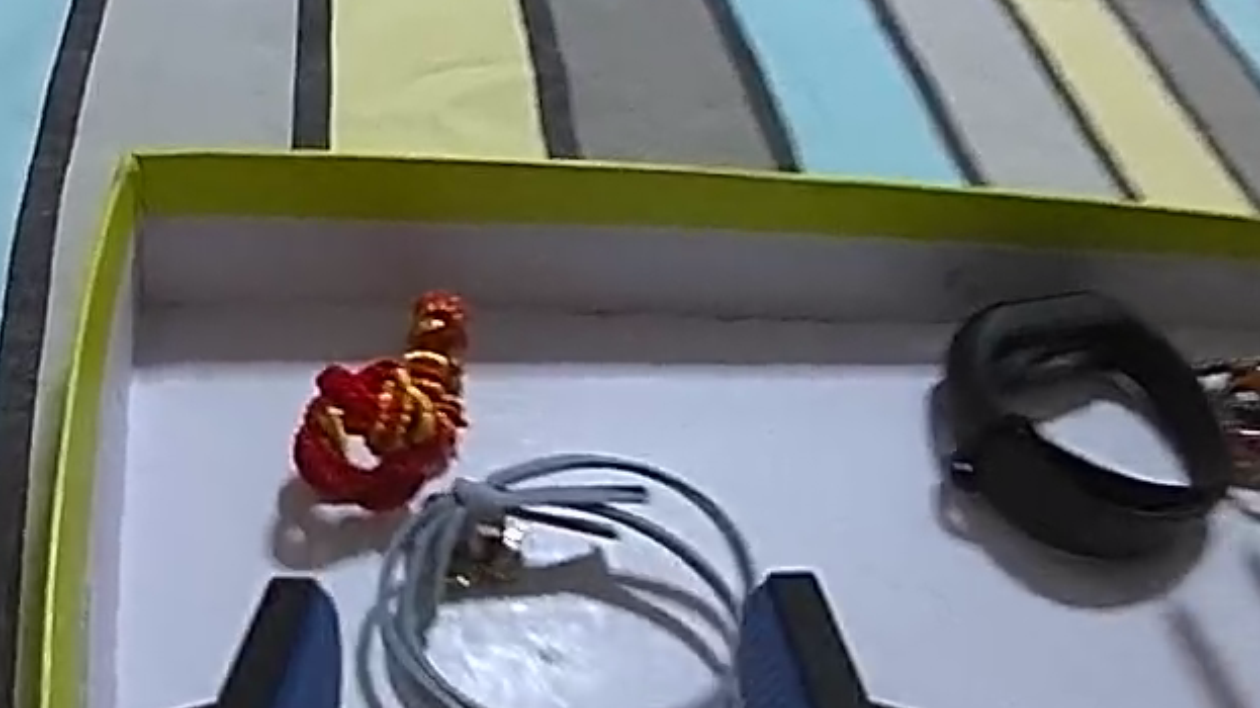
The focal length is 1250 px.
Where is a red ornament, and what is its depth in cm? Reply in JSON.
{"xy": [377, 427], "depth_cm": 17.7}
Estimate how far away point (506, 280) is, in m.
0.212
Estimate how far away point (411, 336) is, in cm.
20.5
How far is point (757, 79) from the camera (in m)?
0.291
